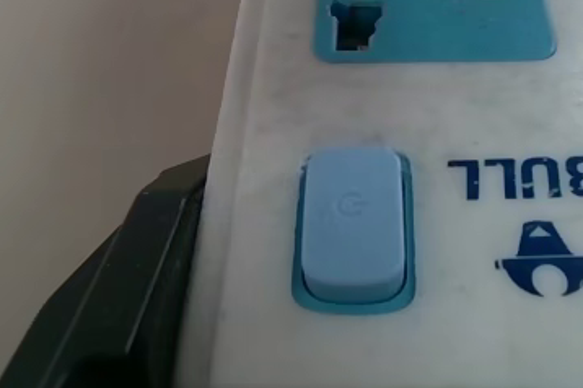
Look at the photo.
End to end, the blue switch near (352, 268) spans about 18mm.
